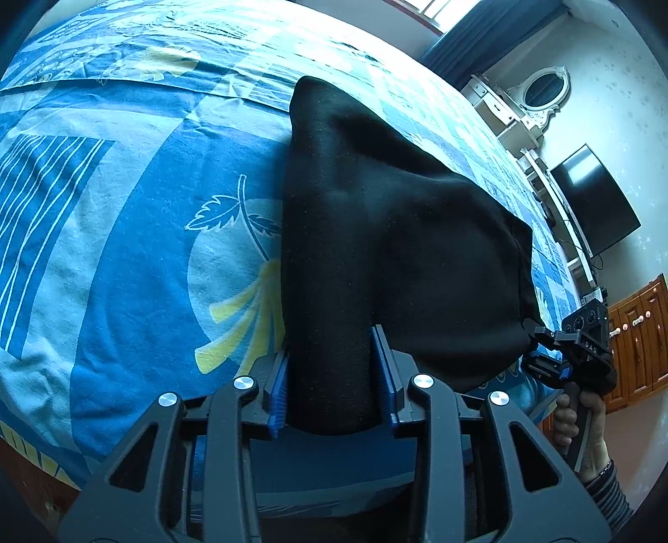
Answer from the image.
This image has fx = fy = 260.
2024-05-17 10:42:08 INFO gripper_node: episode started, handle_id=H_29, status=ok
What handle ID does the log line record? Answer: The log line records the handle ID H_29.
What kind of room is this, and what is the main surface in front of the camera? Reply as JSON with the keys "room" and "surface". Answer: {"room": "bedroom", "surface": "bed with a blue patterned cover"}
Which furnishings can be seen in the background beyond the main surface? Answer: Oval mirror, TV, white furniture, wooden cabinet, blue curtain
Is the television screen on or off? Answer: Off
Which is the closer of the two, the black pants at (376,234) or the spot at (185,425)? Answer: the spot at (185,425)
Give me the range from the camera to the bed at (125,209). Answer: approximately 4.3 inches
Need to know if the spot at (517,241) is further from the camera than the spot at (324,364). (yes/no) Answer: yes
